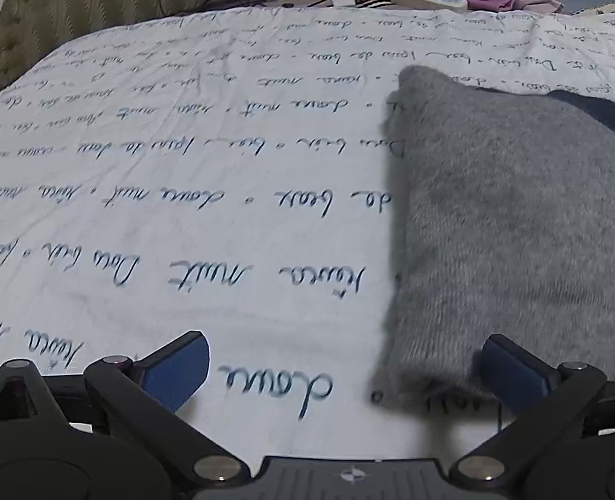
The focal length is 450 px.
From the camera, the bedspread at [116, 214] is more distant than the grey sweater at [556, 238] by 10.5cm.
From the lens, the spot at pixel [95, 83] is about 49.7cm away.
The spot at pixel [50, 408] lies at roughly 7.3cm from the camera.
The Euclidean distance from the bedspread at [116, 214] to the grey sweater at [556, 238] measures 25.5cm.
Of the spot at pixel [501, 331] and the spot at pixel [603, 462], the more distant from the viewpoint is the spot at pixel [501, 331].
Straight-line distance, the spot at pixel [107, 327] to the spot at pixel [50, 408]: 14.1cm.
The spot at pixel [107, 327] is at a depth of 20.5cm.
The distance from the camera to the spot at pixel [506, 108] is 24.1cm.
